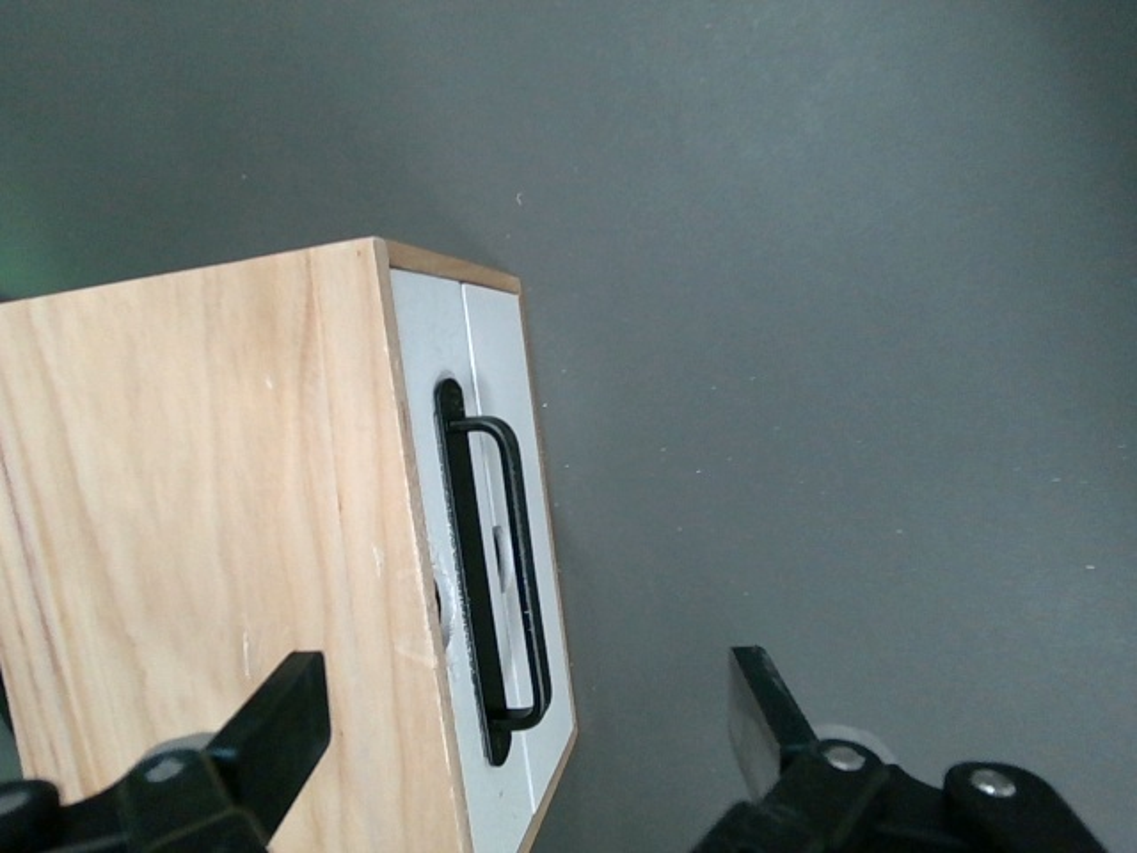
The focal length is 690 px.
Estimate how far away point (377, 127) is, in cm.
50.3
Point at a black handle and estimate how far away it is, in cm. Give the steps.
Location: (455, 425)
Edges: (476, 416), (519, 730)
Size in the image = sqrt((519 - 476)**2 + (730 - 416)**2) = 317 px
Actual size ~ 16.3 cm
Depth = focal length * actual size / size in the image = 690 * 16.3 / 317 = 35.5 cm
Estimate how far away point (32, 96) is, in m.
0.566
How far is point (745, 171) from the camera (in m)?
0.451
